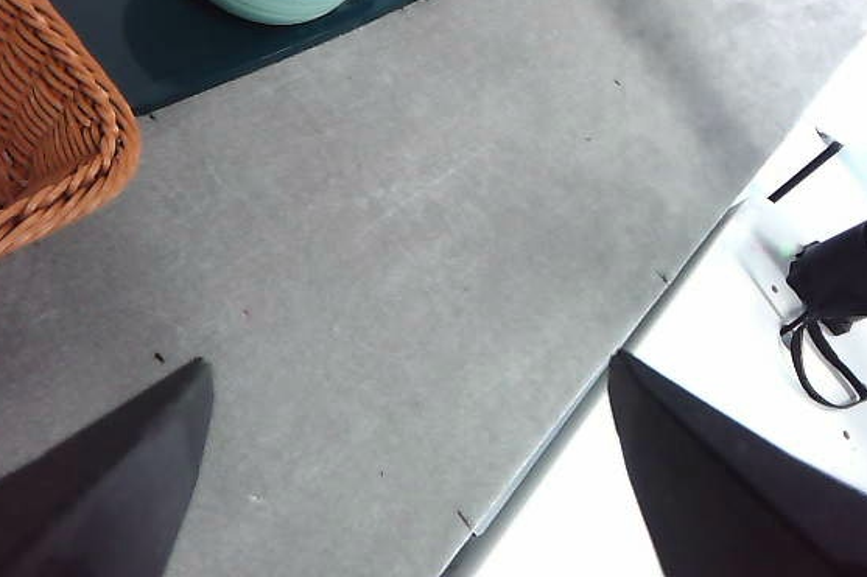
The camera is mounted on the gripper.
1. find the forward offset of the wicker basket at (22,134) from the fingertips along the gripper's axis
187 mm
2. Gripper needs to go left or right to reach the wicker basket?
Left
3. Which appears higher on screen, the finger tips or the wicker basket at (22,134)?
The wicker basket at (22,134)
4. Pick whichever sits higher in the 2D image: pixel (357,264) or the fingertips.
Pixel (357,264)
